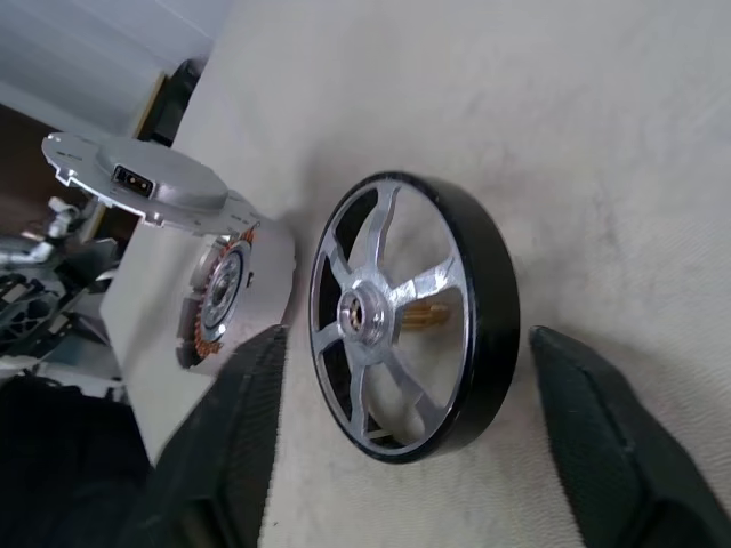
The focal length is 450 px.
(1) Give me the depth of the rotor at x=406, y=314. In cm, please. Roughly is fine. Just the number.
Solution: 13
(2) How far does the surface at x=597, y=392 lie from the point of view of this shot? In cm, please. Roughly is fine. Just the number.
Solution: 8
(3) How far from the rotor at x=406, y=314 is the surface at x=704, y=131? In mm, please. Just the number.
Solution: 86
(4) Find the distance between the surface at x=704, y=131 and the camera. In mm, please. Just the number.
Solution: 105
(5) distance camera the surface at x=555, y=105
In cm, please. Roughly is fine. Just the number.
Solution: 14
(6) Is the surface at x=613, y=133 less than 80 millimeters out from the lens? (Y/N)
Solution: N
